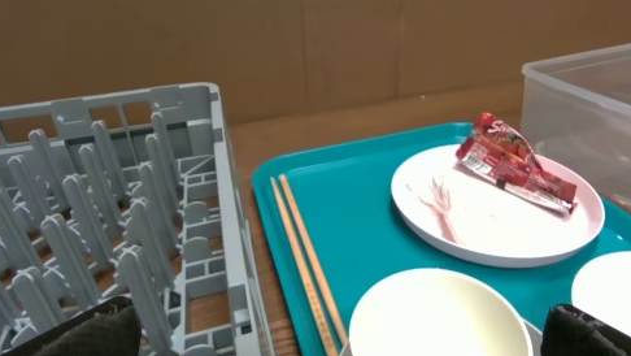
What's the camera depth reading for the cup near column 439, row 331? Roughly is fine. 19 cm
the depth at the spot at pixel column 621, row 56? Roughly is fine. 49 cm
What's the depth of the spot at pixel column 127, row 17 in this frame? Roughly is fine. 51 cm
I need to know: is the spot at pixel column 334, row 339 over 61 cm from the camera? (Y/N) N
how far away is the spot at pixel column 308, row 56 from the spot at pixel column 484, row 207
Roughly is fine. 33 cm
